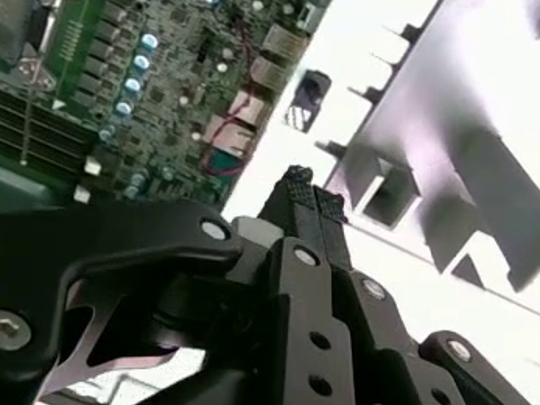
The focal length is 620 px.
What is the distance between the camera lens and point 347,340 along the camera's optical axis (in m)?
0.10

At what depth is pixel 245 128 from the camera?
1.082 feet

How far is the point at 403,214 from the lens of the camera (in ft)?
1.17

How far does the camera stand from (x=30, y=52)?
0.34m

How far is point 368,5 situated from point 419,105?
19.3cm

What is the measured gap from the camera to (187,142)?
36.6cm

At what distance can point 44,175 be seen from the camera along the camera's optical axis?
14.75 inches

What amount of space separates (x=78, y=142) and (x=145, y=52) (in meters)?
0.07

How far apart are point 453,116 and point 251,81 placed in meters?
0.12

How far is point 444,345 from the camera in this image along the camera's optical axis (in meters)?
0.12

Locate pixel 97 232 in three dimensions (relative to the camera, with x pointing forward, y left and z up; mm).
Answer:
(97, 27, -5)

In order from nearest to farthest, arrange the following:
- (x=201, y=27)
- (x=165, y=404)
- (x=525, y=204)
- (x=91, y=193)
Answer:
(x=165, y=404) < (x=525, y=204) < (x=201, y=27) < (x=91, y=193)

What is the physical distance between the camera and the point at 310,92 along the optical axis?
7.74 inches

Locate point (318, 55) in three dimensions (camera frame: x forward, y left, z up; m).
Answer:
(0.191, -0.014, 0.044)

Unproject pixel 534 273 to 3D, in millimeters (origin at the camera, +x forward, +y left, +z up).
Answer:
(257, -110, -30)

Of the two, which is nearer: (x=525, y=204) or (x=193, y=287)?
(x=193, y=287)

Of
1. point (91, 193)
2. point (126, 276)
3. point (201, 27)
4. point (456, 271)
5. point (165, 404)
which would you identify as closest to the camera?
point (165, 404)

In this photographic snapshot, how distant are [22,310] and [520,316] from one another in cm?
43.0

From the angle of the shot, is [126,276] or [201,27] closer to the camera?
[126,276]

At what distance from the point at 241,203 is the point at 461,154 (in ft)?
0.69

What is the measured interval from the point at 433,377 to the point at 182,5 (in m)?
0.28

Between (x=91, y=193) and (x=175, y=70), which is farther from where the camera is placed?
(x=91, y=193)

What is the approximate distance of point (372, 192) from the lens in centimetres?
35.2
